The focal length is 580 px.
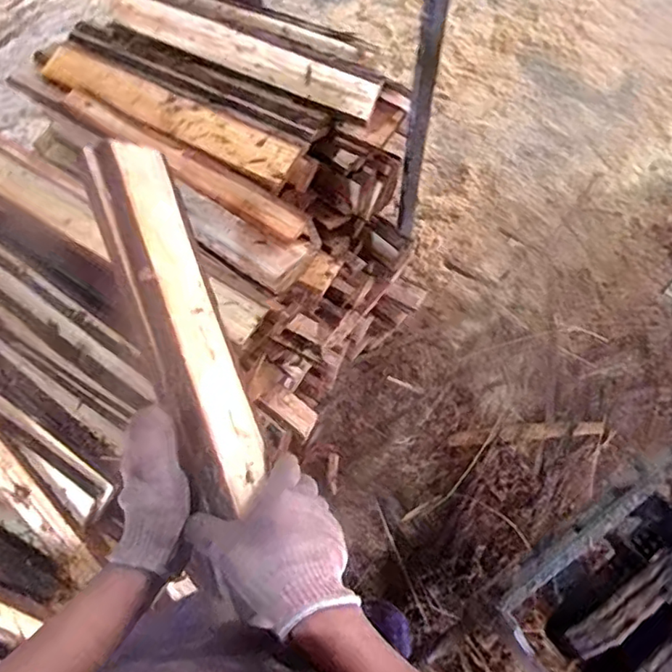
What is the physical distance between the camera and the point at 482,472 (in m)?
1.471

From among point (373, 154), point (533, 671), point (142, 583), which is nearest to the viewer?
point (142, 583)

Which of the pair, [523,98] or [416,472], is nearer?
[416,472]

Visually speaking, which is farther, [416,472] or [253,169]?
[416,472]

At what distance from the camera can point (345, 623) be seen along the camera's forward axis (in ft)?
1.419

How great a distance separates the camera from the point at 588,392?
153.6 cm

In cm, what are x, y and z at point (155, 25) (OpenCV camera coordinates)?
(-31.4, -54.0, 101.6)

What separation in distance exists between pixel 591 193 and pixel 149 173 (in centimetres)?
152.2

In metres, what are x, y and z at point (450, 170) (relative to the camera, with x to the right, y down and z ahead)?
(0.367, -0.532, 1.875)

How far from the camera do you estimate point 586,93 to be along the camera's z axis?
6.269 ft

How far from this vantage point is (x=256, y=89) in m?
0.975

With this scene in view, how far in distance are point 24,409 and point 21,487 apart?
0.108 metres

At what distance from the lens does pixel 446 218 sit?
1729 millimetres

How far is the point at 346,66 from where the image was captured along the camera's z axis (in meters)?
0.945

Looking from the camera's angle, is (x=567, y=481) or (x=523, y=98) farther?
(x=523, y=98)

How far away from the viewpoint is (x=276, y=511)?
0.485 m

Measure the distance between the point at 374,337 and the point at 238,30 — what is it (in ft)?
2.269

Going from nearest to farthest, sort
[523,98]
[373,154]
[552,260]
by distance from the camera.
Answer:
[373,154]
[552,260]
[523,98]

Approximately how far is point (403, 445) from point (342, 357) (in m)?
0.336

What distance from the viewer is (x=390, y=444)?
4.937 feet

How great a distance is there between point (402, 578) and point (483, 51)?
1.653 m

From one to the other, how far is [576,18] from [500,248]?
974 mm

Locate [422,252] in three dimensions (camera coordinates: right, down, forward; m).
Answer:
(0.252, -0.244, 1.699)
